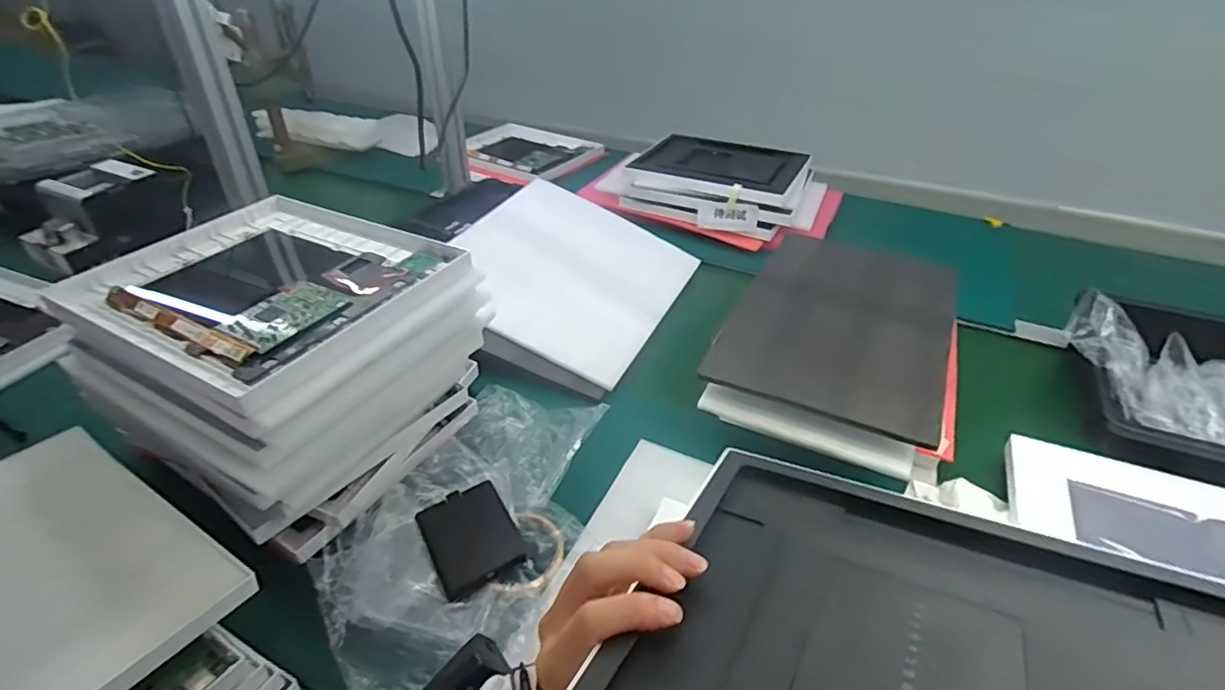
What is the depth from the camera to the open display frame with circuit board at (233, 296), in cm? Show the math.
Edges: (44, 299), (468, 256)
True size parallel to the image plane ~ 43.1 cm
Apparent size = sqrt((468 - 44)**2 + (299 - 256)**2) = 426 px
Focal length ~ 620 px
Distance from the camera = focal length * true size / apparent size = 620 * 43.1 / 426 = 62.7 cm
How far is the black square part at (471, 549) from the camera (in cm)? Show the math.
Edges: (447, 495), (496, 578)
True size parallel to the image plane ~ 9.4 cm
Apparent size = sqrt((496 - 447)**2 + (578 - 495)**2) = 96 px
Distance from the camera = focal length * true size / apparent size = 620 * 9.4 / 96 = 60.7 cm
